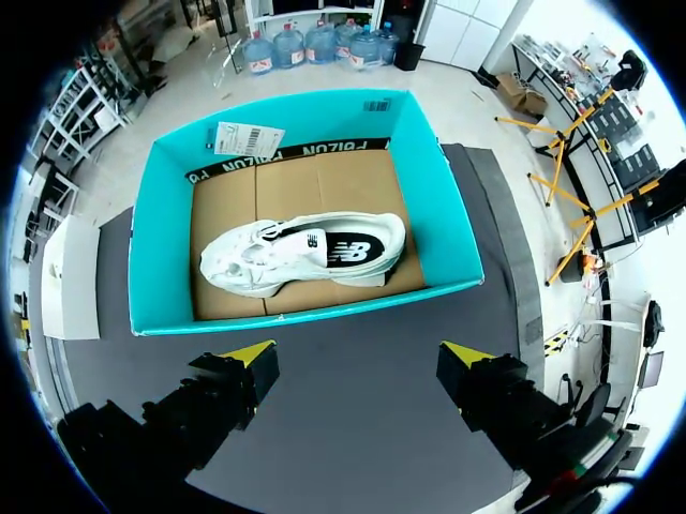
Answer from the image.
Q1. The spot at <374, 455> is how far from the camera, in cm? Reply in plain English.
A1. Seen from the camera, the spot at <374, 455> lies at a depth of 28.8 centimetres.

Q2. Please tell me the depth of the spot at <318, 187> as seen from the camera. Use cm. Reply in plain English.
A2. Relative to the camera, the spot at <318, 187> sits at a depth of 36.4 centimetres.

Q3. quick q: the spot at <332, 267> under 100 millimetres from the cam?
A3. No

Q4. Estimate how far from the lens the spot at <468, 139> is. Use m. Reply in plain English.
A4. Seen from the camera, the spot at <468, 139> lies at a depth of 1.421 metres.

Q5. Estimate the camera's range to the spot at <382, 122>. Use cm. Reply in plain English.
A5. The spot at <382, 122> is at a depth of 31.4 centimetres.

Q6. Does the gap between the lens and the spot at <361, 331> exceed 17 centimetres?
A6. Yes

